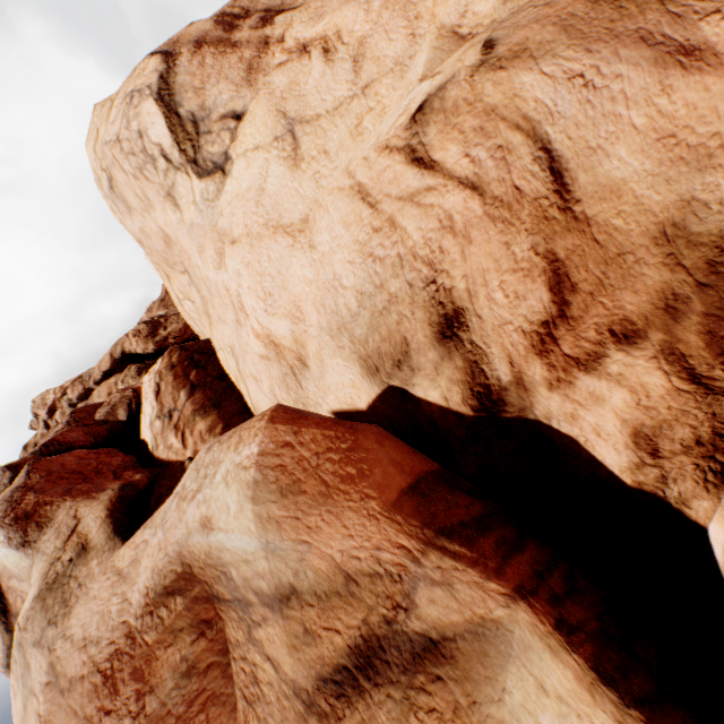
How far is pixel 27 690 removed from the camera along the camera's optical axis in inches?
169

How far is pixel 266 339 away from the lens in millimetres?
5684

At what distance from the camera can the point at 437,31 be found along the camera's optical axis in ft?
15.5

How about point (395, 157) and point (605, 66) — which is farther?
point (395, 157)

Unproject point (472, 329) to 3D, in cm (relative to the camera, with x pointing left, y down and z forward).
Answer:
(-110, -32, 360)

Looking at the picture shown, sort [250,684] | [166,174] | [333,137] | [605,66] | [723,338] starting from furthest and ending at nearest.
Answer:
1. [166,174]
2. [333,137]
3. [250,684]
4. [605,66]
5. [723,338]

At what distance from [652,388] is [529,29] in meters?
3.65

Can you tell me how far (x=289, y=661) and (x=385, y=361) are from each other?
3128 millimetres

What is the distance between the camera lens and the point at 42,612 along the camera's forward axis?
4730 millimetres

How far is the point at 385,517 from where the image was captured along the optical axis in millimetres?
3184

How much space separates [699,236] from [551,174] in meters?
1.31

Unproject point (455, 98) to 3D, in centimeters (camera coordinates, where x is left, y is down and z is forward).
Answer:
(-96, -270, 372)

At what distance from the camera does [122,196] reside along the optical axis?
9.38m

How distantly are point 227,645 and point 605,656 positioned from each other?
3680 mm

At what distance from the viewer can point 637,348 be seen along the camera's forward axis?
302cm

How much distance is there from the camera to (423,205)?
390cm

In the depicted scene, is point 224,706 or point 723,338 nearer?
point 723,338

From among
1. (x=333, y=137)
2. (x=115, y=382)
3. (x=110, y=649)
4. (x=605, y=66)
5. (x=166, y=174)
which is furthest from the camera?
(x=115, y=382)

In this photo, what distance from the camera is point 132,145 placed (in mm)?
8086

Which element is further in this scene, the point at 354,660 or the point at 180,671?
the point at 180,671

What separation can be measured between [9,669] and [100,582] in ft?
16.0

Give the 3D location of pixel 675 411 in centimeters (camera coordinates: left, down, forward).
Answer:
(-263, 41, 304)

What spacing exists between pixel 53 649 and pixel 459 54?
334 inches
